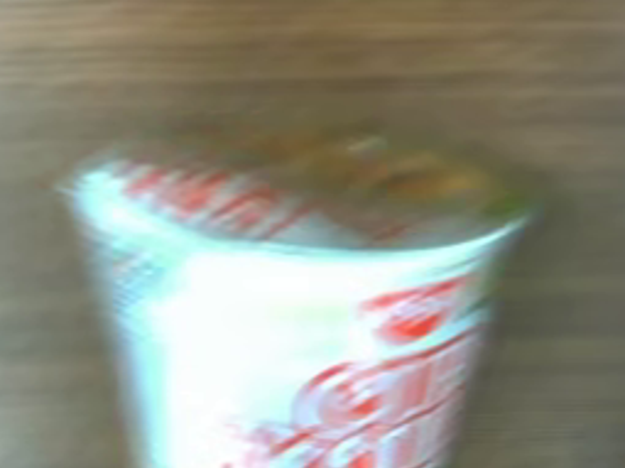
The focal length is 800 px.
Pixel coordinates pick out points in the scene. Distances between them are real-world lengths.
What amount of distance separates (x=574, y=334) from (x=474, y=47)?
0.092m

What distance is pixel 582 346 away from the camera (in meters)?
0.247

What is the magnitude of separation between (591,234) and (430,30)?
77mm

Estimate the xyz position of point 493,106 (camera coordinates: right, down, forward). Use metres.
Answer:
(0.050, -0.036, 0.226)

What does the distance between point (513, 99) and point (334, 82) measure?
0.051 metres

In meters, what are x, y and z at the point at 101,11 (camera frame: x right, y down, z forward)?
(-0.056, -0.059, 0.209)

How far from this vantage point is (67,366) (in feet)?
0.757

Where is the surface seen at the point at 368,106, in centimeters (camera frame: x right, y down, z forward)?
(1.5, -3.5, 22.2)

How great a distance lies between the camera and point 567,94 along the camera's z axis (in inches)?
8.95

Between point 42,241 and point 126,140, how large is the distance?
0.037 metres

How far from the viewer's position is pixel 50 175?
0.217 meters

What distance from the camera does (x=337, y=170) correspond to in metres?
0.221

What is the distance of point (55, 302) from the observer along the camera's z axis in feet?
0.741

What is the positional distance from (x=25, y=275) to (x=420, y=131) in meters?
0.119

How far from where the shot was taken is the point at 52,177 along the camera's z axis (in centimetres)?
21.8

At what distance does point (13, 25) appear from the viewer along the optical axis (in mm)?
207

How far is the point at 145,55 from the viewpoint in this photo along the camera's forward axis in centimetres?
21.3
